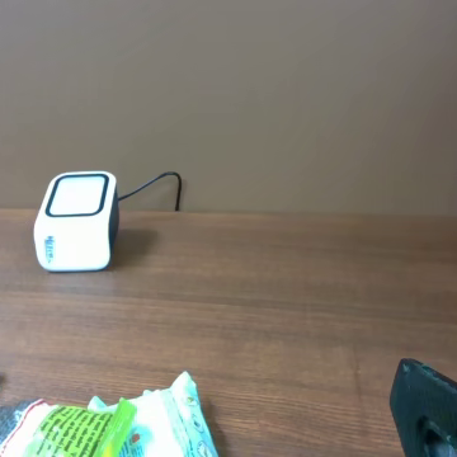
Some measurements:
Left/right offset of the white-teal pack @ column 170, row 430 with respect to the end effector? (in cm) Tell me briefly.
Roughly 1.5 centimetres left.

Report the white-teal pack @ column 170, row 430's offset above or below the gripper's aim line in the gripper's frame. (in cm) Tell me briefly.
Estimate: 15.0 centimetres down.

